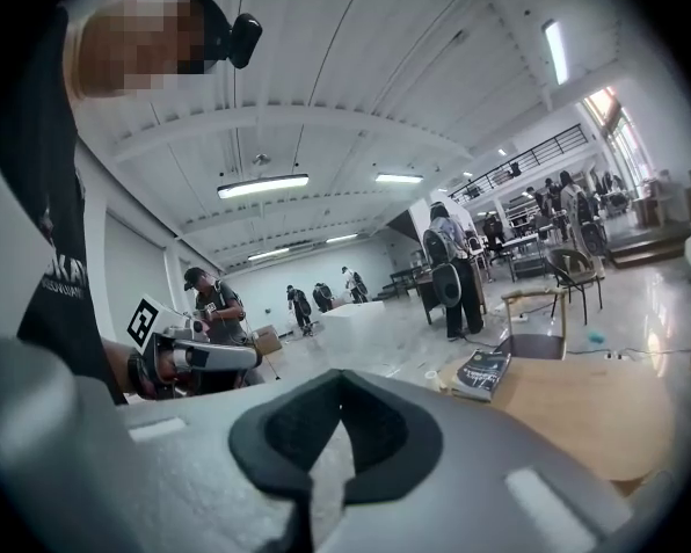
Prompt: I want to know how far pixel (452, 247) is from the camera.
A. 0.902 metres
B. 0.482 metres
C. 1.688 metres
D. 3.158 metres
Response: C.

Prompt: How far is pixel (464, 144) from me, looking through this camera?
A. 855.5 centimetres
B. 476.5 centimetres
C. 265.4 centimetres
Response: C.

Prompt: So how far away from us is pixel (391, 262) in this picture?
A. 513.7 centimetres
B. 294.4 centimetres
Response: A.

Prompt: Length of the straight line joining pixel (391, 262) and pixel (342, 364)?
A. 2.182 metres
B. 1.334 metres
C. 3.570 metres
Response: C.

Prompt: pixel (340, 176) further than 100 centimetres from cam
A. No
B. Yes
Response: B.

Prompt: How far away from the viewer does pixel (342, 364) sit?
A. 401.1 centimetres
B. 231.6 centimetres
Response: B.

